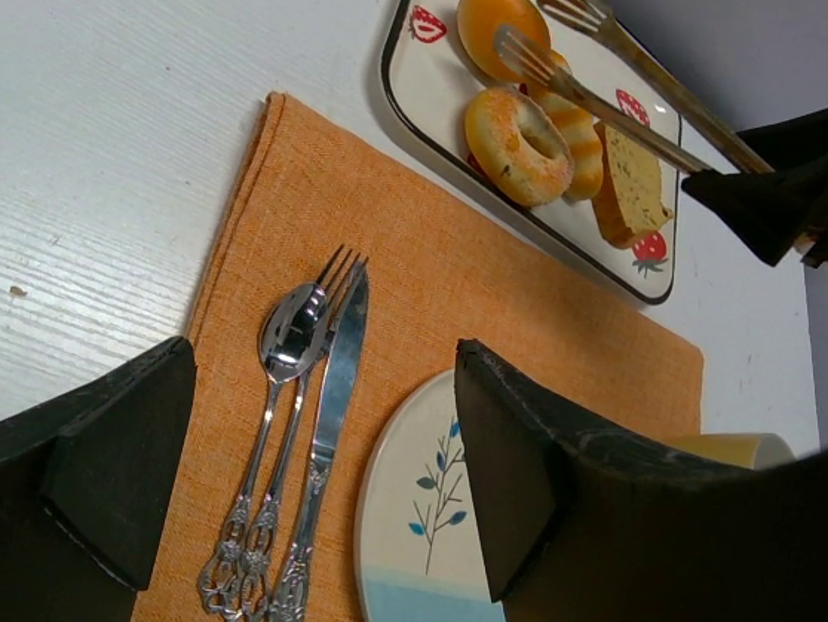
**Would you mind estimating how wide the bagel seen at (521,153) is? No need to be exact. Don't use digits.**
ten centimetres

**farther from camera: the plate seen at (419,561) or the bagel seen at (521,153)?**
the bagel

